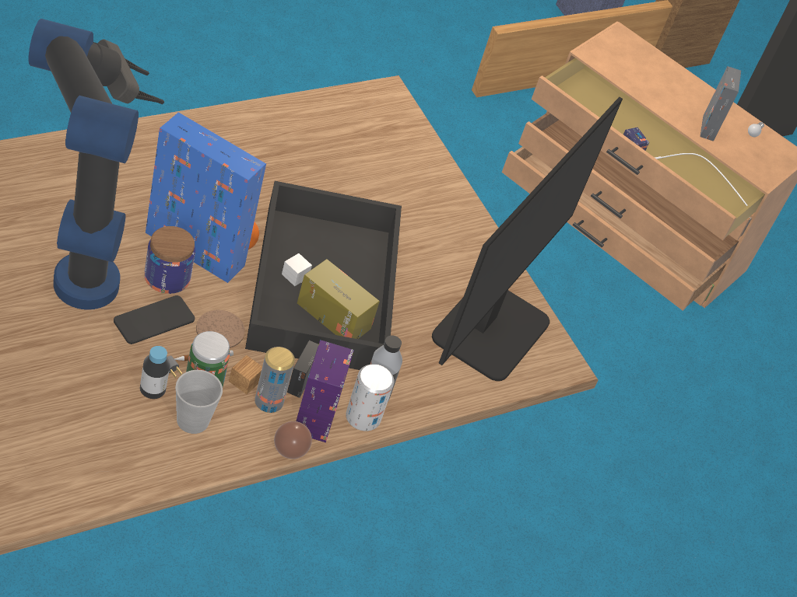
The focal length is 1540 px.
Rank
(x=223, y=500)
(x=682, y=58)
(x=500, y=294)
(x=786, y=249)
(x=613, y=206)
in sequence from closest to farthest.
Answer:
(x=500, y=294) → (x=223, y=500) → (x=613, y=206) → (x=786, y=249) → (x=682, y=58)

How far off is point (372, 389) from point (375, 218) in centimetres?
51.4

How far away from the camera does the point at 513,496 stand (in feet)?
12.36

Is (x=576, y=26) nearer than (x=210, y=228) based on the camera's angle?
No

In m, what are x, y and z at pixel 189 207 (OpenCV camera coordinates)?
(-0.392, -0.172, 2.894)

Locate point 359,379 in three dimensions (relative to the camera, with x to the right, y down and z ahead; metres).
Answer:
(-0.068, 0.144, 2.731)

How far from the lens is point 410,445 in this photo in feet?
12.47

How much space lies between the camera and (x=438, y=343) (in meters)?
2.98

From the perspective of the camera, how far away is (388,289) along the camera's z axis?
9.690 ft

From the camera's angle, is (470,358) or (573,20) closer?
(470,358)

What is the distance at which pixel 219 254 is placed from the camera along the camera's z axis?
293.3cm

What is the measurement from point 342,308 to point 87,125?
23.98 inches

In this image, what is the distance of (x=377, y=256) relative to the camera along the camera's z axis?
310.0 centimetres

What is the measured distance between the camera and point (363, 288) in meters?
2.92

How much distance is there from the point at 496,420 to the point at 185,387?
136.2 centimetres

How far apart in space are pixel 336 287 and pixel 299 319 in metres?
0.10

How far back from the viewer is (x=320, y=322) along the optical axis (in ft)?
9.69
